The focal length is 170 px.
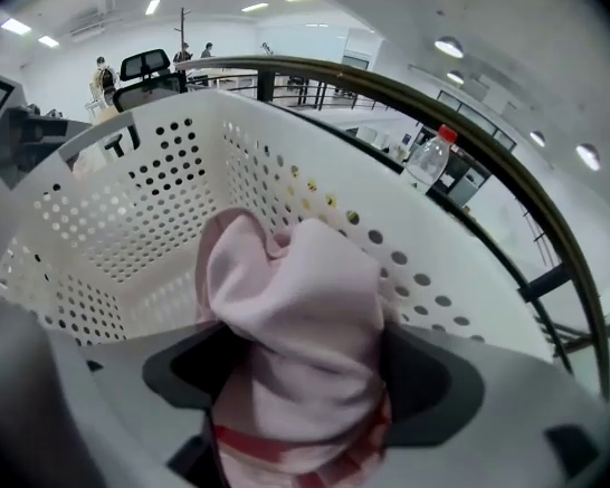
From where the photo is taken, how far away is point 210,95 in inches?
4.76

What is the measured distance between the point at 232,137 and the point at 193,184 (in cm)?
9.0

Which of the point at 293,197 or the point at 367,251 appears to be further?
the point at 293,197

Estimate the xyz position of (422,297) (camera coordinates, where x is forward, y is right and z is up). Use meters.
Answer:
(0.075, 0.061, -0.028)

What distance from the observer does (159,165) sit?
0.139 metres

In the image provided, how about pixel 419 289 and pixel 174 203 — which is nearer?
pixel 419 289

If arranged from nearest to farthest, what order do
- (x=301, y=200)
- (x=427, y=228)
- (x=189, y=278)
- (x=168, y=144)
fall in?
(x=427, y=228) < (x=301, y=200) < (x=168, y=144) < (x=189, y=278)

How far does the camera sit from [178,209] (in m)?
0.190

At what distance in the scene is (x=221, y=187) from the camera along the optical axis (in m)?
0.207

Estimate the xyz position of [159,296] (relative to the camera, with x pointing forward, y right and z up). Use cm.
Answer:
(20.7, -22.4, -8.2)

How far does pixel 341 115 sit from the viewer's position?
330.4 cm

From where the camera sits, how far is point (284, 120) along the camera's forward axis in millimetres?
87

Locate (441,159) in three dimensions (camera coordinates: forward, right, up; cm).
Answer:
(22.5, 23.7, 14.6)

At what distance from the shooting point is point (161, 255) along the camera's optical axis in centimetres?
21.3

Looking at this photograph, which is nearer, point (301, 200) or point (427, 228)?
point (427, 228)

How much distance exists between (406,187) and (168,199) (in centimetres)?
24.0

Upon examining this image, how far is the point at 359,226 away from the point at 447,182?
8.348 metres

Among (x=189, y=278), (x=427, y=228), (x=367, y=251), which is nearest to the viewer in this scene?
(x=427, y=228)

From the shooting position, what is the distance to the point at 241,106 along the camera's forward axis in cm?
10.8

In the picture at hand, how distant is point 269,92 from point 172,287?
922 mm

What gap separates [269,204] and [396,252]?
111 millimetres

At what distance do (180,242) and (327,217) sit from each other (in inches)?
9.54

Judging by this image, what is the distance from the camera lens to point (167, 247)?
212 millimetres
